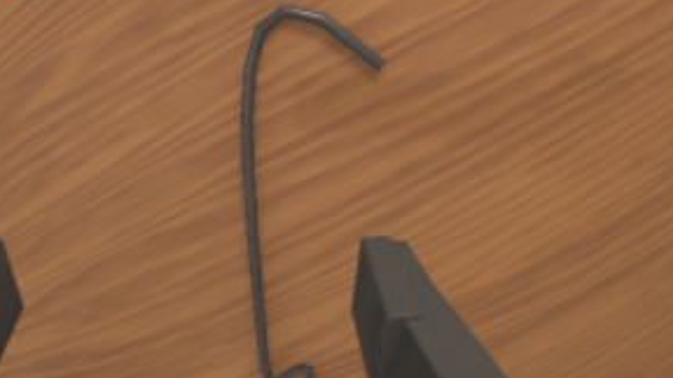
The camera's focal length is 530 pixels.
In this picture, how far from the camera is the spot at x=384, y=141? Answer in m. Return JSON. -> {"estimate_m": 0.21}
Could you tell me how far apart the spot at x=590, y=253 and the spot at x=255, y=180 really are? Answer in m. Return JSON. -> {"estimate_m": 0.17}
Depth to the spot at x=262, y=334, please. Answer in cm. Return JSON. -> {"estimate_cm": 24}
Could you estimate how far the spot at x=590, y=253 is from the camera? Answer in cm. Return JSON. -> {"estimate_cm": 24}
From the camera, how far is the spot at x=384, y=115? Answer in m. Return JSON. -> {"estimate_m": 0.21}
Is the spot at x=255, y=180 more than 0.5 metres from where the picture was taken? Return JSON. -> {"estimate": false}
